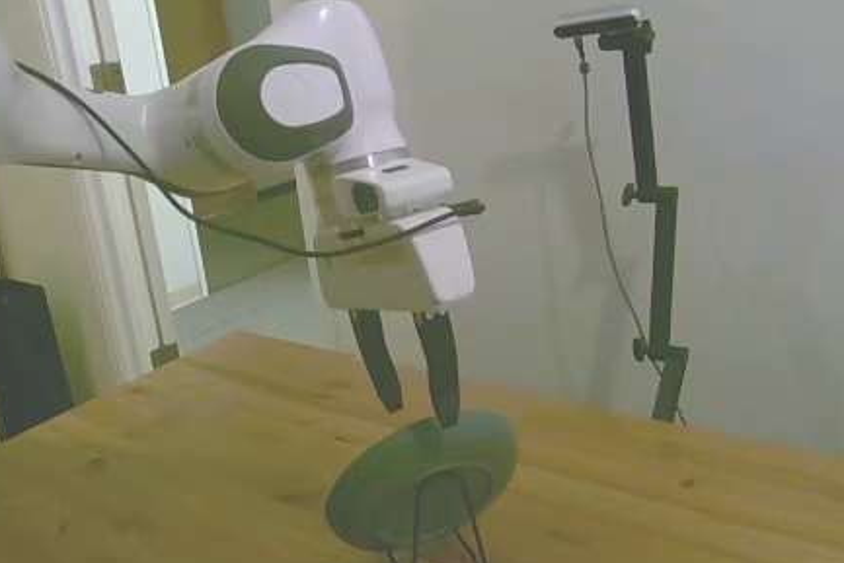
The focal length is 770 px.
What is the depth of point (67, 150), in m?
0.559
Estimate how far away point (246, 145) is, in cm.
53.3
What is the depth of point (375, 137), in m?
0.599
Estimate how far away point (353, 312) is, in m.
0.693
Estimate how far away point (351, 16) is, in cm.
59.8
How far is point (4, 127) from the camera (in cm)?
45.5
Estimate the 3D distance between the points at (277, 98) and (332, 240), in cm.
17.8
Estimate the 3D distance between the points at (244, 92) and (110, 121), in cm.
12.7
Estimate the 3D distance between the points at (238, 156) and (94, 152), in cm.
11.6
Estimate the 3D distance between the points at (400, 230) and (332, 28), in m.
0.167
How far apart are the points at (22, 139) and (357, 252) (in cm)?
27.4
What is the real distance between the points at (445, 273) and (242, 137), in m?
0.173
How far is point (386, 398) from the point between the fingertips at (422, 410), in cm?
4.2
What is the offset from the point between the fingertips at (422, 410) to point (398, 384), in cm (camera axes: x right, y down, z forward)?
-1.8, -1.5, 3.7
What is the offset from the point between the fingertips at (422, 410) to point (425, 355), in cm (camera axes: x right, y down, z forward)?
-0.2, -5.4, -5.2
